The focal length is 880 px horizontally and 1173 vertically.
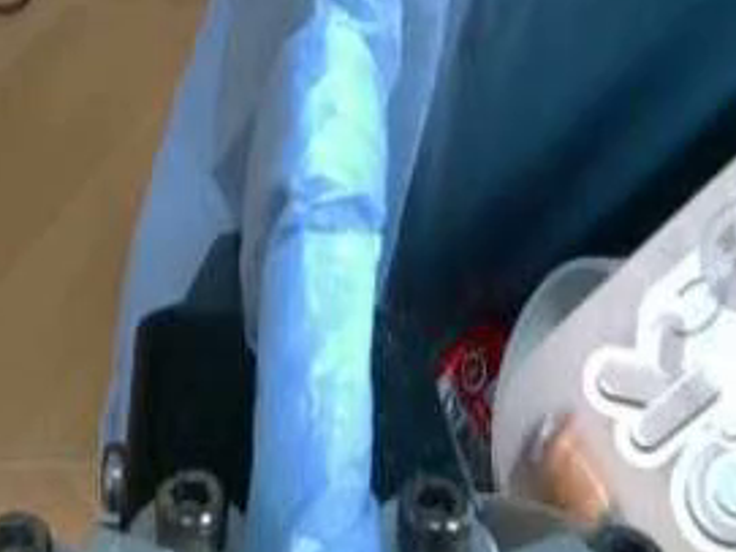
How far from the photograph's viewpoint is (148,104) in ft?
2.911

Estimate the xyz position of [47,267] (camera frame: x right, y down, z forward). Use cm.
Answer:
(-29.9, -0.6, 80.1)

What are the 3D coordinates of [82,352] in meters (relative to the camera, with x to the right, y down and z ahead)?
(-0.262, 0.053, 0.795)

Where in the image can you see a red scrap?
(471, 371)

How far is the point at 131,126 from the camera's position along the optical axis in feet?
2.865

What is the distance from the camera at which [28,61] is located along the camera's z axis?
2.782 ft

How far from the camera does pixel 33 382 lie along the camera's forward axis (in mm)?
769

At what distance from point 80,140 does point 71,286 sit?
11.6 cm

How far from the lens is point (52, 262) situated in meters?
0.806

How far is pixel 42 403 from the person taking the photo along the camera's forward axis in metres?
0.768

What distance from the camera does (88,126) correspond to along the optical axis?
33.66 inches

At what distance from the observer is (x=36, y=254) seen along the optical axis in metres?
0.801
